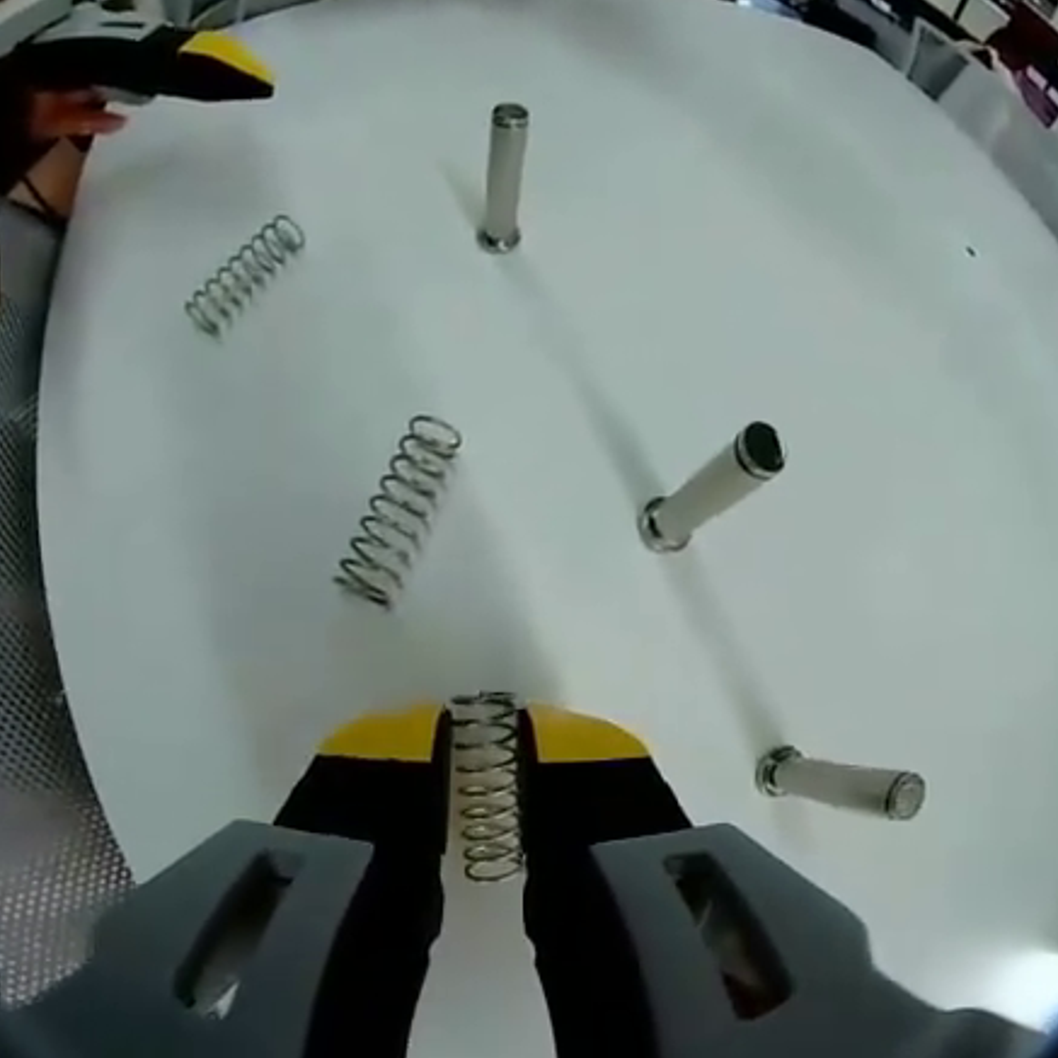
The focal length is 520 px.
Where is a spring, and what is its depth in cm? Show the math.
Pixel: (383, 550)
Edges: (360, 597), (443, 422)
Apparent span = √((443 - 360)² + (597 - 422)²) = 194 px
True span ≈ 5.6 cm
Depth = focal length × true span / apparent span = 520 × 5.6 / 194 = 15.0 cm
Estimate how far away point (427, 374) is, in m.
0.16
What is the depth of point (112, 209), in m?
0.20
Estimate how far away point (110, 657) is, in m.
0.12
